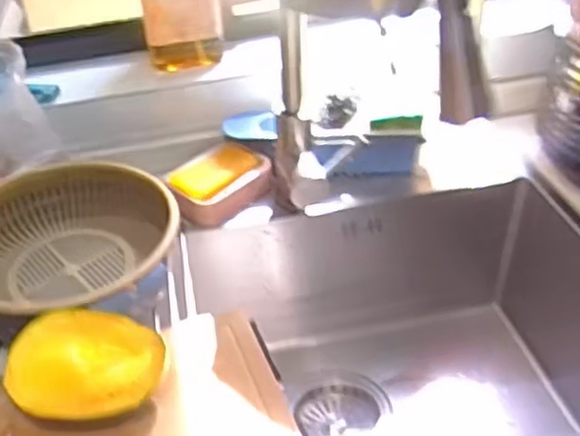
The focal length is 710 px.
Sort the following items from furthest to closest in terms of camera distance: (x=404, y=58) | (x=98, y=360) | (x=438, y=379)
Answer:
(x=438, y=379)
(x=404, y=58)
(x=98, y=360)

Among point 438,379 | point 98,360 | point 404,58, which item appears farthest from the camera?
point 438,379

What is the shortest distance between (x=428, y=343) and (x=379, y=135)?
287 millimetres

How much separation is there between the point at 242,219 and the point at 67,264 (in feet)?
0.726

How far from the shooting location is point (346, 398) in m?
0.925

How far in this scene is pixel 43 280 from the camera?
0.735 metres

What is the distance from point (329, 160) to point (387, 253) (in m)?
0.207

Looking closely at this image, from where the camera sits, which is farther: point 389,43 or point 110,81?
point 110,81

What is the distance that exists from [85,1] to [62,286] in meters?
1.598

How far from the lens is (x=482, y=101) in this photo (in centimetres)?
64.3

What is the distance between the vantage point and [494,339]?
0.953 m

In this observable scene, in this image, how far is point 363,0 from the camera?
25.21 inches

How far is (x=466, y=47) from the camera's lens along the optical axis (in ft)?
2.012

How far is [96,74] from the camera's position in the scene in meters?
0.911

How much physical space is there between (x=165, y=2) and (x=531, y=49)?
543mm

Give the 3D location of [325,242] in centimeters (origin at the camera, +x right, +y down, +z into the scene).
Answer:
(4.5, 3.2, 95.0)

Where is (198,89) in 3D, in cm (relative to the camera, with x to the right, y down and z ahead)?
(-13.4, -18.6, 103.3)

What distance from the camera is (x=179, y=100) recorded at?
1042mm

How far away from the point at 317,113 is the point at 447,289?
0.978 ft

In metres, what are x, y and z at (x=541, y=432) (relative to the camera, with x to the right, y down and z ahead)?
(0.292, 0.252, 0.863)

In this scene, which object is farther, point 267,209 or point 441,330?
point 441,330

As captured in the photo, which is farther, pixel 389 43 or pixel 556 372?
pixel 556 372

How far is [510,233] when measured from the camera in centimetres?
97.1
